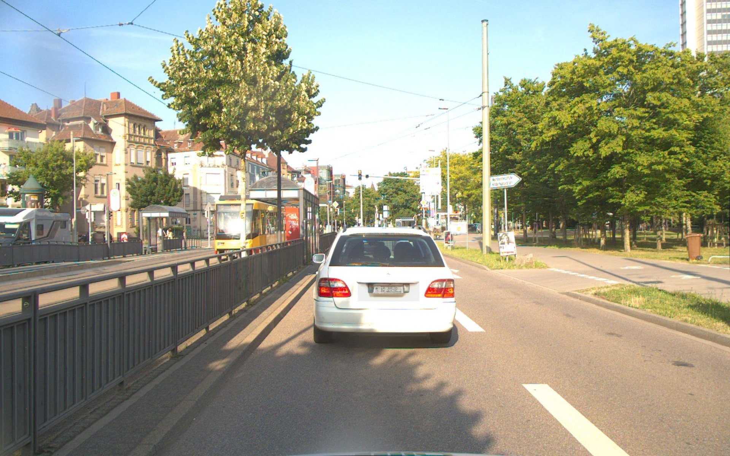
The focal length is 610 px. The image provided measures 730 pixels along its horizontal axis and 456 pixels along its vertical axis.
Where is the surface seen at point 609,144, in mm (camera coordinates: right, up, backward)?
(10032, 3216, -25818)

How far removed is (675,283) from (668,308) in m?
4.66

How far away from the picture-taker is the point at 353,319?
22.3 ft

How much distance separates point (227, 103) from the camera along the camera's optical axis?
12130 millimetres

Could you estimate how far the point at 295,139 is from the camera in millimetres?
13187

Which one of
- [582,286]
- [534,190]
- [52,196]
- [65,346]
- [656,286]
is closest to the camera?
[65,346]

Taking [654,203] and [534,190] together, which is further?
[534,190]

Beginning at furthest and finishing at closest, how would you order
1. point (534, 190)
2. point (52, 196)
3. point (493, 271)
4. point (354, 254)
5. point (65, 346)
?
point (52, 196), point (534, 190), point (493, 271), point (354, 254), point (65, 346)

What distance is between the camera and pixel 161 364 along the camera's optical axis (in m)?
6.07

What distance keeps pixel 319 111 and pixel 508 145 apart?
29.4 metres

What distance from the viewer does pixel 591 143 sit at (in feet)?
88.7

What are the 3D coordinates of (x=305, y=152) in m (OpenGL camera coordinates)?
(-1.46, 1.53, -13.64)

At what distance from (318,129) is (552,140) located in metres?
19.7

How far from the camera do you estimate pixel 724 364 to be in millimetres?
6838

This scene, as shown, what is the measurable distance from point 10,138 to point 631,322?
250 feet

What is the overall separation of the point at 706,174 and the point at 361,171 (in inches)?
1162

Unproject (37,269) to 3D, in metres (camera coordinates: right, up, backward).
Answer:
(-11.65, -1.52, -21.41)

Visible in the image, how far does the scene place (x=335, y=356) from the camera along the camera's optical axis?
6890 millimetres

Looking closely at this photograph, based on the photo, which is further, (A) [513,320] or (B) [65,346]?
(A) [513,320]

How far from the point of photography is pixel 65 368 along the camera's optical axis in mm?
4017

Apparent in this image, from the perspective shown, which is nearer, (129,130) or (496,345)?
(496,345)

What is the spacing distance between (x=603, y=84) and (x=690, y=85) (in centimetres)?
457

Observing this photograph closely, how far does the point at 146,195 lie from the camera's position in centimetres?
7210
